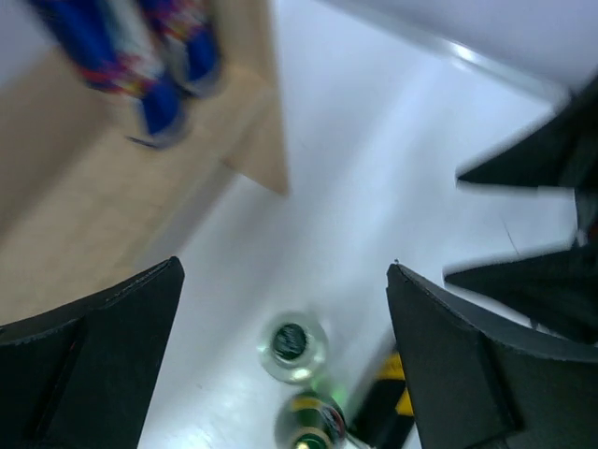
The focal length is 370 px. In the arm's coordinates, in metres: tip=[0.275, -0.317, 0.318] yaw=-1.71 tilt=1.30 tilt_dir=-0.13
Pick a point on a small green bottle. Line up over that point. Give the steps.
Small green bottle: at (310, 423)
Spot straight below the gripper: (294, 324)
Offset right in the image ≈ 0.012 m
Offset up in the image ≈ -0.067 m
Image right, in the arm's axes = (cos(yaw), sin(yaw)) = (cos(-1.71), sin(-1.71)) = (-0.139, -0.990)
Image up, in the arm's axes = (-sin(yaw), cos(yaw)) = (0.990, -0.139)
Move = offset right × image right + offset up × image up = 0.012 × (-0.139, -0.990) + (-0.067) × (0.990, -0.139) = (-0.068, -0.003) m
New position = tip + move = (0.275, -0.317) + (-0.068, -0.003) = (0.207, -0.320) m
Length of the move = √((-0.068)² + (-0.003)²) = 0.068 m
Already lined up (within 0.02 m)? 0.068 ≥ 0.02, so no
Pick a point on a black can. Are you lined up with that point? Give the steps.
Black can: at (383, 423)
Spot straight below the gripper: (294, 324)
Offset right in the image ≈ 0.082 m
Offset up in the image ≈ -0.072 m
Image right, in the arm's axes = (cos(yaw), sin(yaw)) = (cos(-1.71), sin(-1.71)) = (-0.139, -0.990)
Image up, in the arm's axes = (-sin(yaw), cos(yaw)) = (0.990, -0.139)
Move = offset right × image right + offset up × image up = 0.082 × (-0.139, -0.990) + (-0.072) × (0.990, -0.139) = (-0.083, -0.071) m
New position = tip + move = (0.275, -0.317) + (-0.083, -0.071) = (0.192, -0.388) m
Length of the move = √((-0.083)² + (-0.071)²) = 0.109 m
Lined up (within 0.02 m)? 0.109 ≥ 0.02, so no
